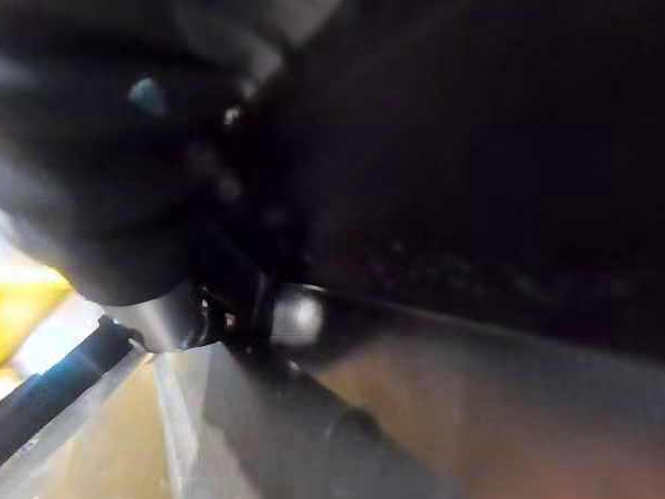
camera to the spot at pixel column 326, row 38 distance pls
Give it in inches. Number only.
2.0
camera to the spot at pixel column 257, row 130 distance pls
Give it in inches. Number only.
2.5
camera to the spot at pixel column 123, row 164 distance pls
Give it in inches. Number only.
1.9
camera to the spot at pixel column 385, row 449 distance pls
Give it in inches. Number only.
3.7
camera to the spot at pixel column 358, row 409 distance pls
Give it in inches. Number only.
4.1
camera to the spot at pixel column 347, row 33 distance pls
Give it in inches. Number only.
2.0
Measure how far the spot at pixel column 257, row 130 and the spot at pixel column 347, row 33 are from each other. Give it in inches. Number only.
0.9
